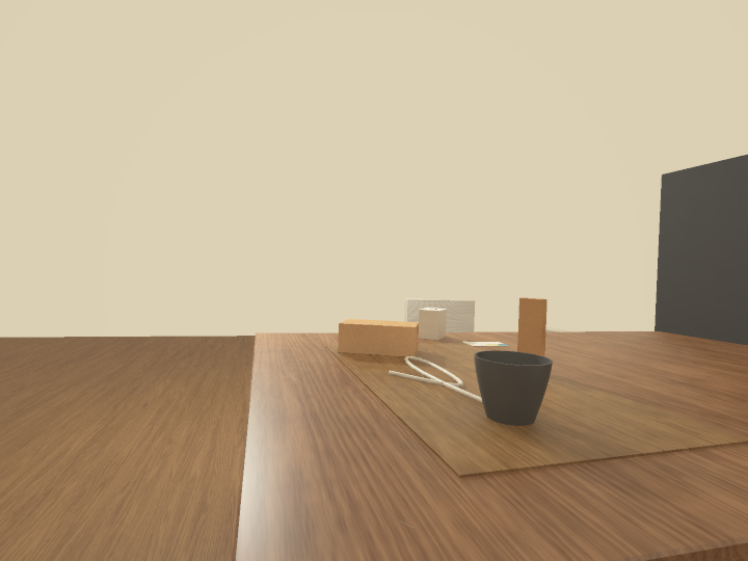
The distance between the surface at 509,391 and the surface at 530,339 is 26.6 centimeters.
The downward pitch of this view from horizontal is 1 deg.
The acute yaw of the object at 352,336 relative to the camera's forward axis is 81 deg.
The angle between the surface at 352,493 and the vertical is 90 deg.
